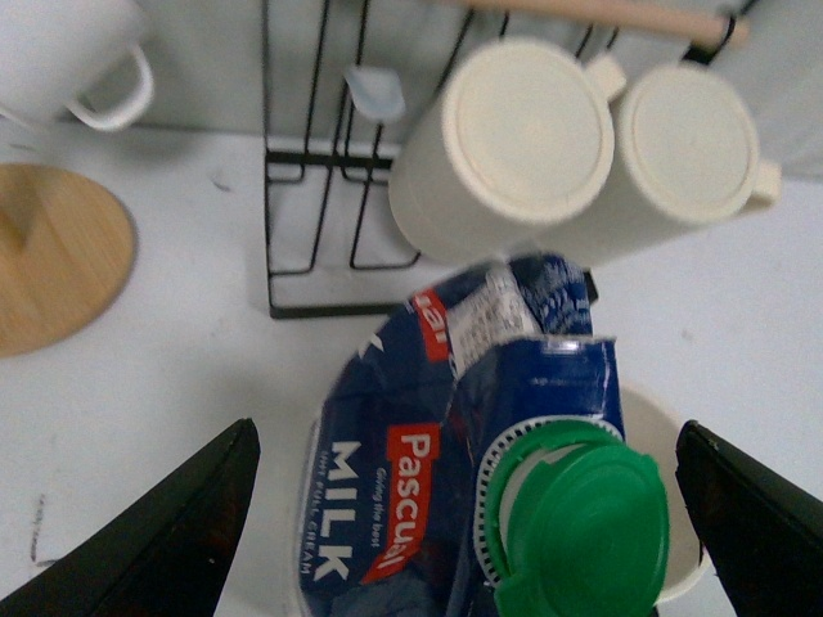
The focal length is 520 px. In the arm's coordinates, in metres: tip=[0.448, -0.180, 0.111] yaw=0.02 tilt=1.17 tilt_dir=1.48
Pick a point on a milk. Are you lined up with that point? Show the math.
Milk: at (387, 503)
Spot straight below the gripper: (456, 424)
Gap right in the picture ~ -0.002 m
Gap up in the picture ~ -0.002 m
Picture right, in the arm's axes = (cos(yaw), sin(yaw)) = (cos(0.02), sin(0.02)) = (1.000, 0.020)
Picture up, in the arm's axes = (-sin(yaw), cos(yaw)) = (-0.020, 1.000)
Move = gap right * picture right + gap up * picture up = -0.002 * (1.000, 0.020) + (-0.002) * (-0.020, 1.000) = (-0.002, -0.002) m
Target = tip + move = (0.448, -0.180) + (-0.002, -0.002) = (0.446, -0.182) m
Length of the move = sqrt((-0.002)**2 + (-0.002)**2) = 0.003 m
Lined up (within 0.02 m)? 0.003 < 0.02, so yes
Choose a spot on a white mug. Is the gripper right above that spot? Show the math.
White mug: at (64, 58)
Spot straight below the gripper: (456, 424)
Gap right in the picture ~ -0.138 m
Gap up in the picture ~ 0.153 m
Picture right, in the arm's axes = (cos(yaw), sin(yaw)) = (cos(0.02), sin(0.02)) = (1.000, 0.020)
Picture up, in the arm's axes = (-sin(yaw), cos(yaw)) = (-0.020, 1.000)
Move = gap right * picture right + gap up * picture up = -0.138 * (1.000, 0.020) + 0.153 * (-0.020, 1.000) = (-0.141, 0.150) m
Target = tip + move = (0.448, -0.180) + (-0.141, 0.150) = (0.307, -0.030) m
Length of the move = sqrt((-0.141)**2 + 0.150**2) = 0.206 m
Lined up (within 0.02 m)? 0.206 >= 0.02, so no
